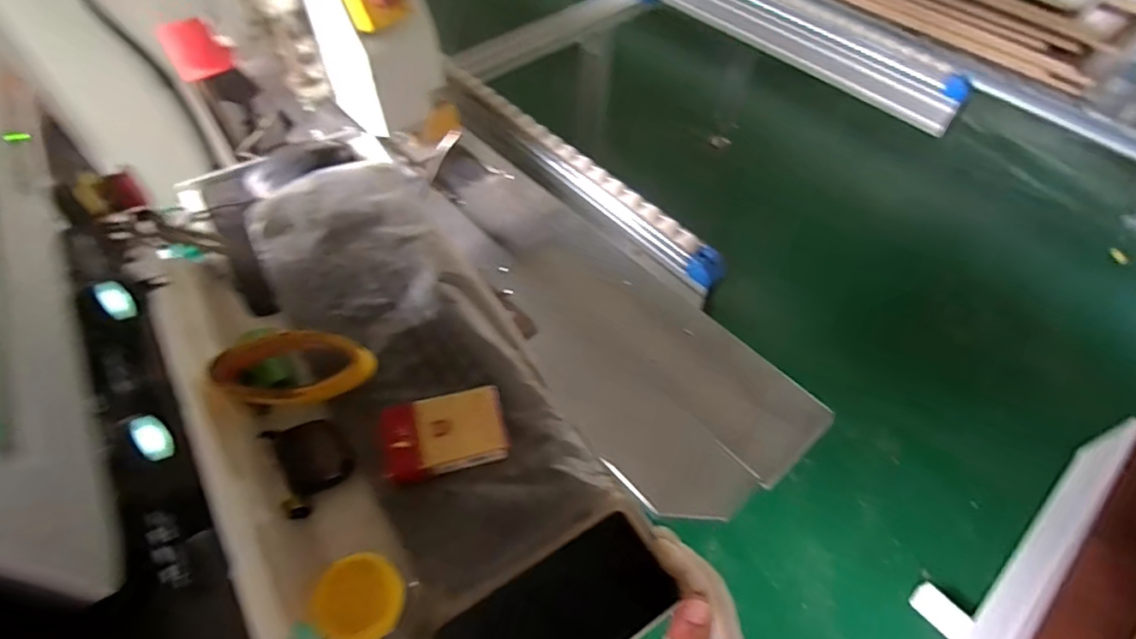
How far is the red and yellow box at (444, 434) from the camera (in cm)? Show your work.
Opposite edges: (381, 448), (504, 421)
Actual size ≈ 9.8 cm
Size in pixels = √((504 - 381)² + (448 - 421)²) = 126 px
Focal length ≈ 580 px
Depth = focal length × actual size / size in pixels = 580 × 9.8 / 126 = 45.1 cm
